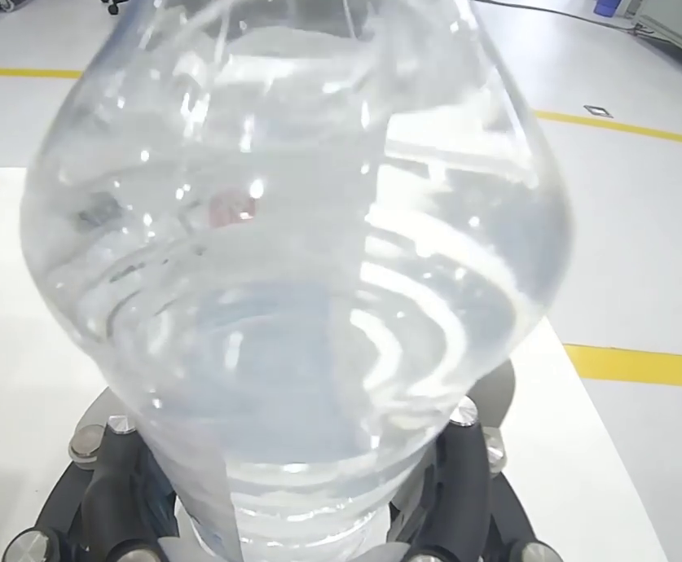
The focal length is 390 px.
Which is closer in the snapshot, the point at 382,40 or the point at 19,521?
the point at 382,40

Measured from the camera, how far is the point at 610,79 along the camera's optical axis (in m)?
2.49

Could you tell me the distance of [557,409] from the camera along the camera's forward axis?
0.19 metres

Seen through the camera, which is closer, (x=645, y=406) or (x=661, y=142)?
(x=645, y=406)

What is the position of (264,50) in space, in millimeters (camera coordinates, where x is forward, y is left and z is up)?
(53, 10, 31)

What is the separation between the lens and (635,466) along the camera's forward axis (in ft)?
2.96

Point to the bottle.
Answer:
(292, 224)

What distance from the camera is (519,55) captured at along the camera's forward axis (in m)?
2.59

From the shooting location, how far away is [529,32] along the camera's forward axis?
9.659ft

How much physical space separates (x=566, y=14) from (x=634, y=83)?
4.440 ft

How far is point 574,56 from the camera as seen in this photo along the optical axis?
2702 millimetres

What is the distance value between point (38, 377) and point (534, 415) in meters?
0.22

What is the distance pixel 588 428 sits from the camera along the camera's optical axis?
0.609 feet

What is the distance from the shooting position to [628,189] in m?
1.64

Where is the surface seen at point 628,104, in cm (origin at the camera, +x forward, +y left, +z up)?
(225.0, -151.4, 92.1)

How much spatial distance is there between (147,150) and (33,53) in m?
2.77

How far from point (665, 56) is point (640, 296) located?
2771mm

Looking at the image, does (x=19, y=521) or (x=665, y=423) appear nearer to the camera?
(x=19, y=521)
